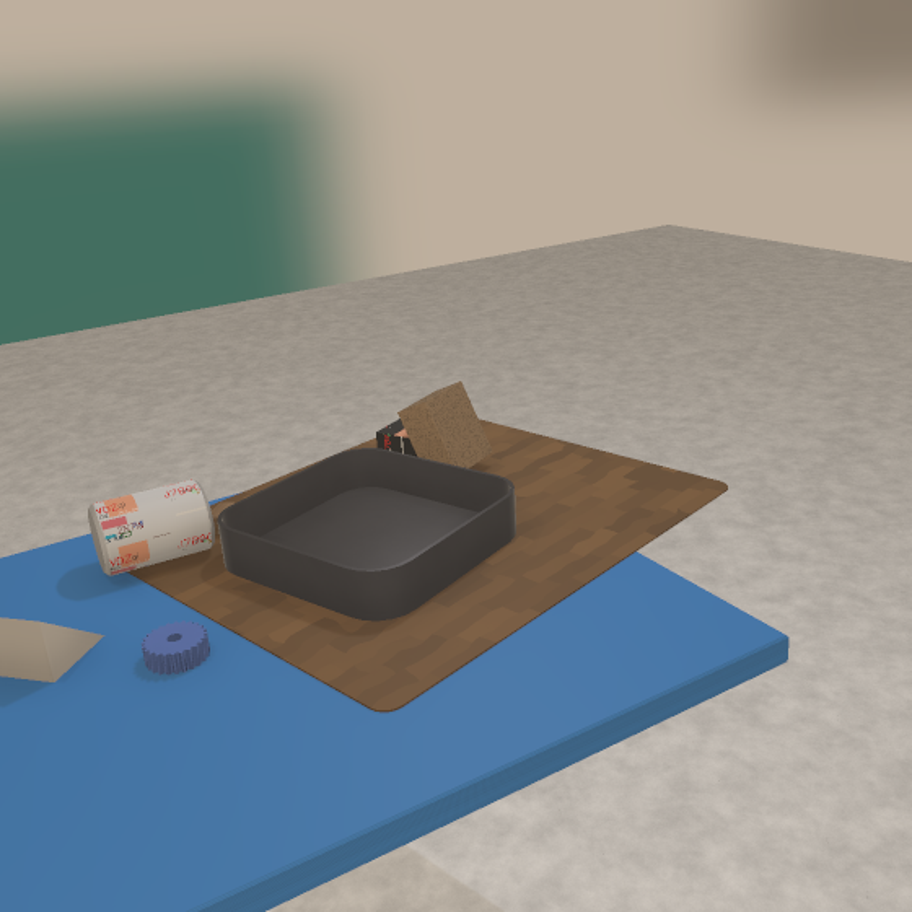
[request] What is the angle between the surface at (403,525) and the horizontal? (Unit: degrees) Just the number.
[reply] 0
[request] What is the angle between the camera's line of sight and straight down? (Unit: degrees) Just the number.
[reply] 68
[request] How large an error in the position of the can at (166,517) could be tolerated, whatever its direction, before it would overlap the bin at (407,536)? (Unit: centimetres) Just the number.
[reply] 0.9
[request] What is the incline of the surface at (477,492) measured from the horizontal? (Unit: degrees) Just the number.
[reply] 90
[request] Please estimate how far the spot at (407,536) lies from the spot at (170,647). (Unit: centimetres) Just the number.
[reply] 28.4
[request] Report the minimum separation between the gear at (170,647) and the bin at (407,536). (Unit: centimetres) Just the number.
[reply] 9.6
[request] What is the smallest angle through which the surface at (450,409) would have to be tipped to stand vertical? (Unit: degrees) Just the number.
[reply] 24
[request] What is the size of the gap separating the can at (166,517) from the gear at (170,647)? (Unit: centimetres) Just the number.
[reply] 12.9
